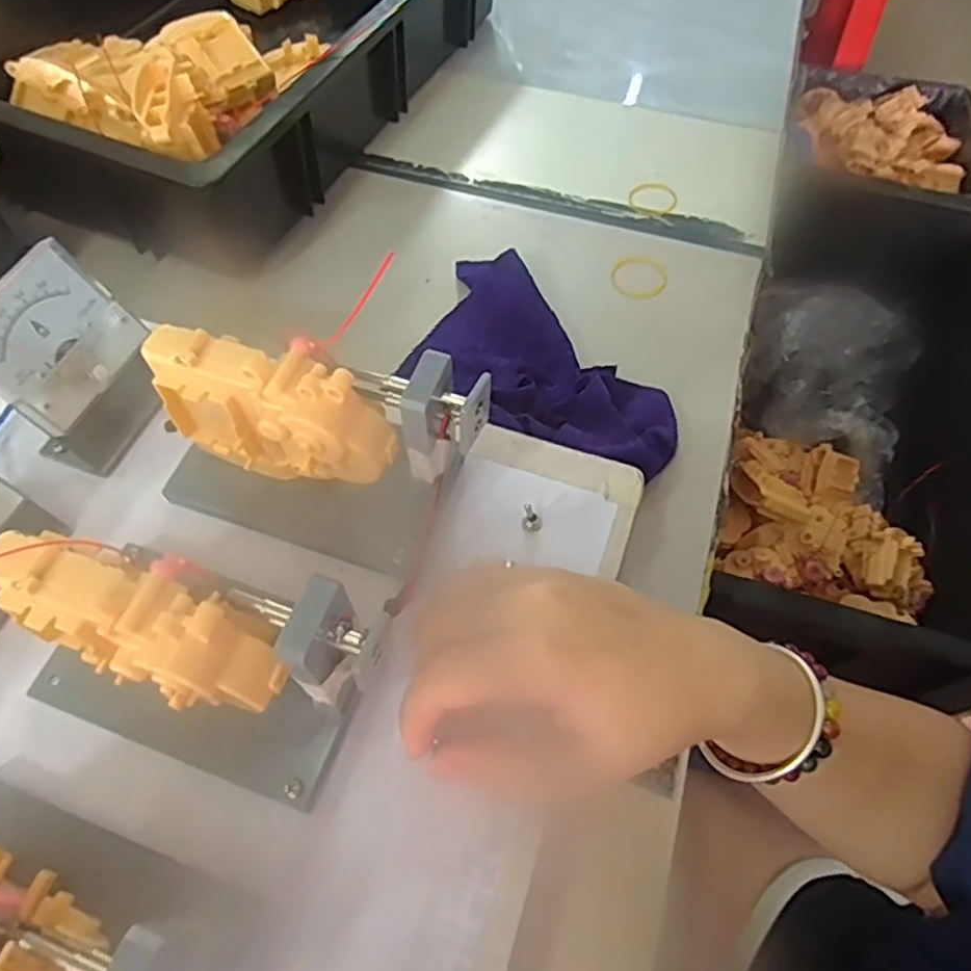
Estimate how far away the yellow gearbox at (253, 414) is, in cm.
28.4
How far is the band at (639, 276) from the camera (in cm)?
48.8
